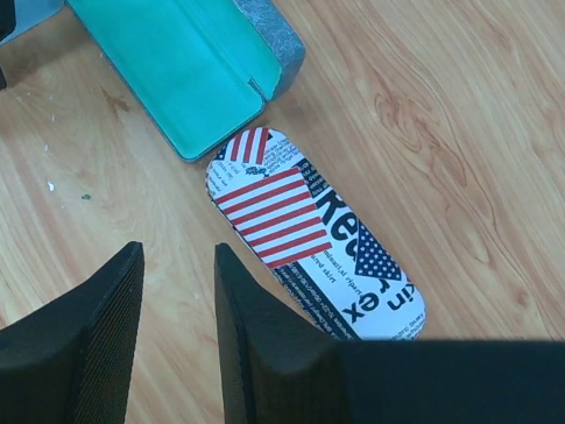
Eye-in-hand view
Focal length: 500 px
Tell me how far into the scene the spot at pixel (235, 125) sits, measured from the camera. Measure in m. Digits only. 0.322
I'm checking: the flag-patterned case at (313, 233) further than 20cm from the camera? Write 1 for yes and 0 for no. 1
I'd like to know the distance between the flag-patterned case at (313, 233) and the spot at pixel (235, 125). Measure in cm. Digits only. 8.7
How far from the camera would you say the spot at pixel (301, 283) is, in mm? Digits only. 302
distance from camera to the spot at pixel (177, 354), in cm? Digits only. 32.1
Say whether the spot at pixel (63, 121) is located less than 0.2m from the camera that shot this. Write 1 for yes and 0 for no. 0
